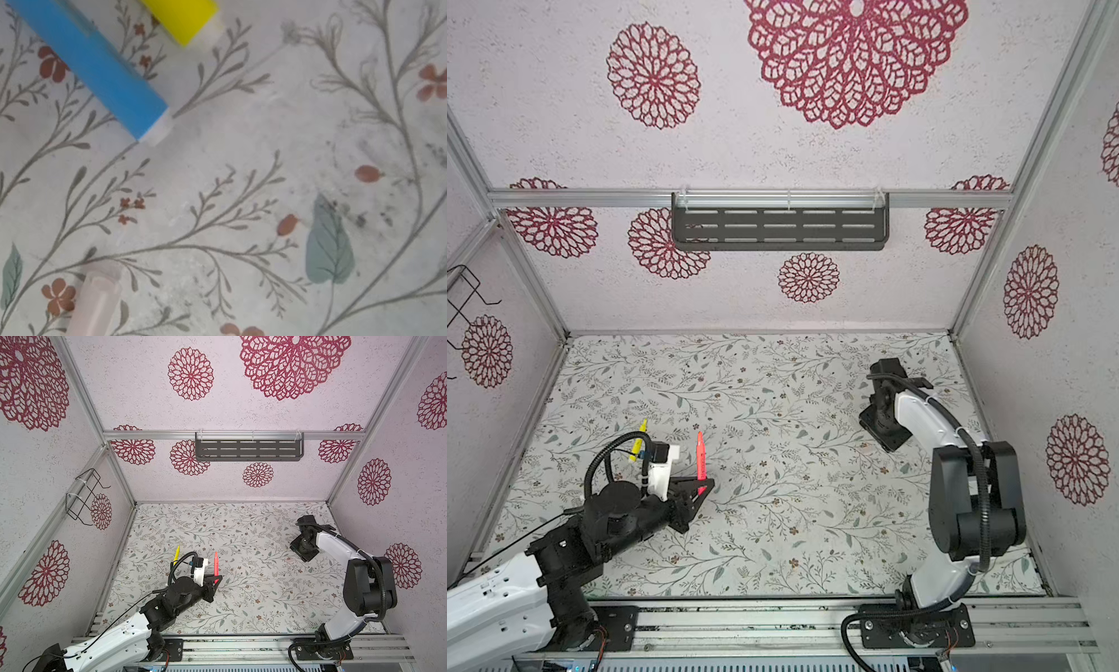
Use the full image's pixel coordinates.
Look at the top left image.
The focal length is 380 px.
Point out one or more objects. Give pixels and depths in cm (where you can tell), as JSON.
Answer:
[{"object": "clear pinkish pen cap", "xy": [90, 321]}, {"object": "blue pen", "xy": [57, 21], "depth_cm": 11.5}]

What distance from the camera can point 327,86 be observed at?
14.7cm

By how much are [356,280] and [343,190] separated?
0.034m

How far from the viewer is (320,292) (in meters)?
0.160

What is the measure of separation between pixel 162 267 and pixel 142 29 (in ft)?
0.278

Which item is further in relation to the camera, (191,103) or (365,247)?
(365,247)

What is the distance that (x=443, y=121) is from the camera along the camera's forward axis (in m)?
0.155

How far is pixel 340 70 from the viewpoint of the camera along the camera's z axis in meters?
0.147

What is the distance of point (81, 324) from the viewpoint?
14.4cm

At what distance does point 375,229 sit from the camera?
0.159 metres

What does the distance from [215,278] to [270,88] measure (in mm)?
69

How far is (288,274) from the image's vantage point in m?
0.157

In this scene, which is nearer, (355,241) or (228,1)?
(228,1)

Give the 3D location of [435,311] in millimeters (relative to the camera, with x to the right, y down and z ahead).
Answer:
(73, 50, 168)

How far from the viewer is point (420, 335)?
0.554ft

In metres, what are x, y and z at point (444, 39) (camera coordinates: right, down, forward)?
(0.065, -0.037, 0.150)

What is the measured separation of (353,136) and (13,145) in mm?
123
